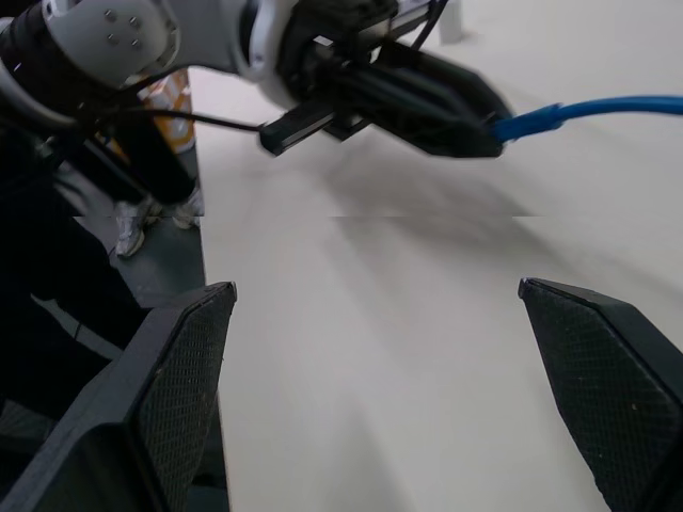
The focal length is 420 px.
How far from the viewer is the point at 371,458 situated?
159 millimetres

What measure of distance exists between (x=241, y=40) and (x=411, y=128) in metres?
0.095

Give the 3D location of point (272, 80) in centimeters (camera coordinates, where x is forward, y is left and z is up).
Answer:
(18.9, 2.9, 8.0)

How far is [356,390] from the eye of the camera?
0.177 meters

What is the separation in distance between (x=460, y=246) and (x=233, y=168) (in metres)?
0.187

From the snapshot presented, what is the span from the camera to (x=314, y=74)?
7.16 inches

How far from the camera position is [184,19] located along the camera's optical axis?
20.0 centimetres

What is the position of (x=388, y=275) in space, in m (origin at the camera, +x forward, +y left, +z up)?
(0.213, -0.027, -0.009)

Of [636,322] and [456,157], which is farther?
[456,157]

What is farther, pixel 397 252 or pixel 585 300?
pixel 397 252

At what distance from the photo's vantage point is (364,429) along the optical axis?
166 millimetres

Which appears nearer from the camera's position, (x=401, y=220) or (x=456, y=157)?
(x=456, y=157)

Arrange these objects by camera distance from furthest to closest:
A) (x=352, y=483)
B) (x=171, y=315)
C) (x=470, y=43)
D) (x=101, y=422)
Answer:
(x=470, y=43) > (x=352, y=483) > (x=171, y=315) > (x=101, y=422)

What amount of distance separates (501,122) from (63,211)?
927 millimetres

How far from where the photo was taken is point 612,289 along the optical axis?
17.3cm

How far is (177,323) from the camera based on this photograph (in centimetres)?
7.3

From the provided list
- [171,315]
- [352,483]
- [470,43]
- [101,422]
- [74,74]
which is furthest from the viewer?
[470,43]

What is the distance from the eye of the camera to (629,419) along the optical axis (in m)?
0.065

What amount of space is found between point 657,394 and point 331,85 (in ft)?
0.530

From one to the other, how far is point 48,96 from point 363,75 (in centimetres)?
16.9

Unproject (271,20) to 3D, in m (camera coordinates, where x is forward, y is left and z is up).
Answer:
(0.172, 0.027, 0.098)

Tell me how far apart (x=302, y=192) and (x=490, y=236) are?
12.3 cm

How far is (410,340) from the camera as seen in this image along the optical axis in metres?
0.185
